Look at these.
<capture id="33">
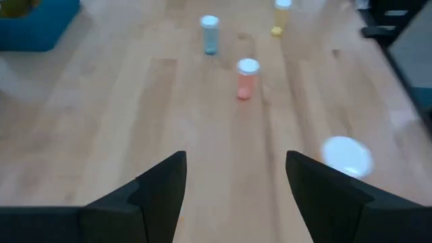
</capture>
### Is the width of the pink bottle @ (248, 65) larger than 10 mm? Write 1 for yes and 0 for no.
1

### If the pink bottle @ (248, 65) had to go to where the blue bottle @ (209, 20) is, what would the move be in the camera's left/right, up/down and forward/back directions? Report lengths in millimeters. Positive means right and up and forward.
[-53, +86, +56]

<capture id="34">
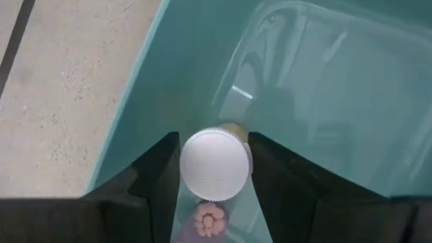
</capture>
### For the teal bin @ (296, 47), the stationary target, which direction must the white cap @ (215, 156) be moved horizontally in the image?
right

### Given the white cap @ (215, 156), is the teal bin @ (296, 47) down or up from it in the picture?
up

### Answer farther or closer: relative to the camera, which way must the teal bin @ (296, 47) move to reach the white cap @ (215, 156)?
closer

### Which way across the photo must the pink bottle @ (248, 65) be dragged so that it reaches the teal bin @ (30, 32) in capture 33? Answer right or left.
left

